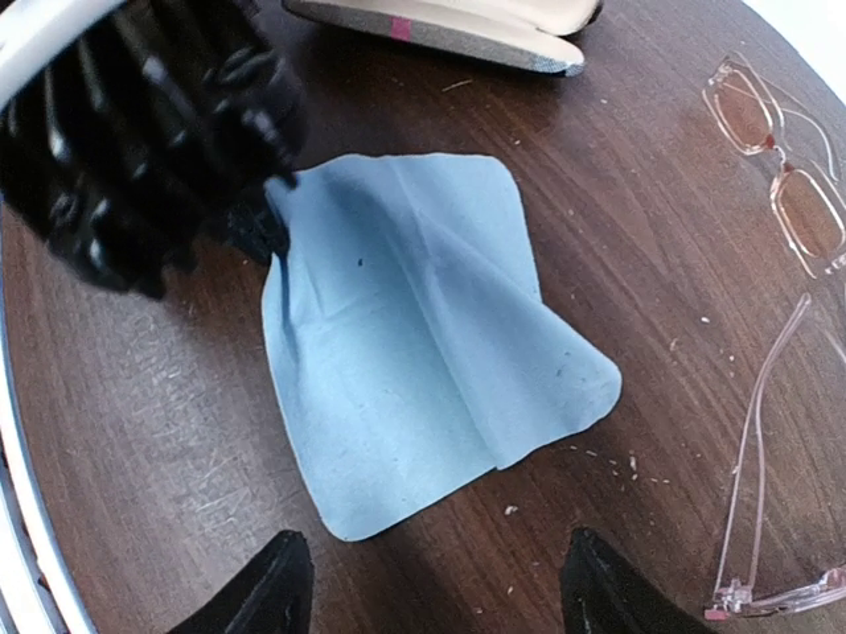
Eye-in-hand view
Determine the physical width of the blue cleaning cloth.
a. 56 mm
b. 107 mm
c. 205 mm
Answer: b
